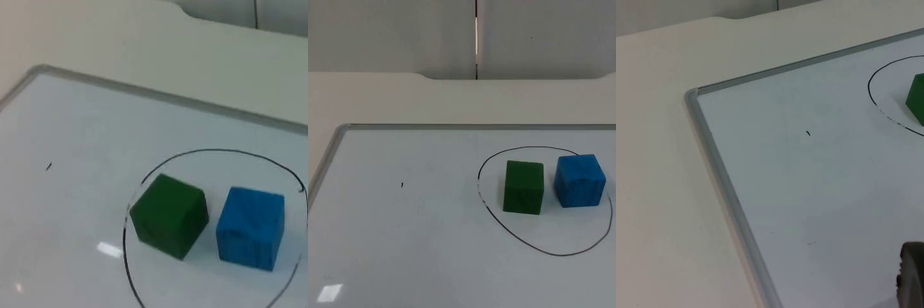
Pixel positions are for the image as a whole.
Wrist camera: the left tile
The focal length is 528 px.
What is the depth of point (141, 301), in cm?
46.3
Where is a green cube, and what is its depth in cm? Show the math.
Pixel: (169, 215)
Edge pixels: (139, 199), (203, 231)
Apparent size = √((203 − 139)² + (231 − 199)²) = 72 px
Physical size ≈ 6.9 cm
Depth = focal length × physical size / apparent size = 528 × 6.9 / 72 = 50.6 cm
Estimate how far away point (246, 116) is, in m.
0.614
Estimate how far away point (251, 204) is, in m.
0.461
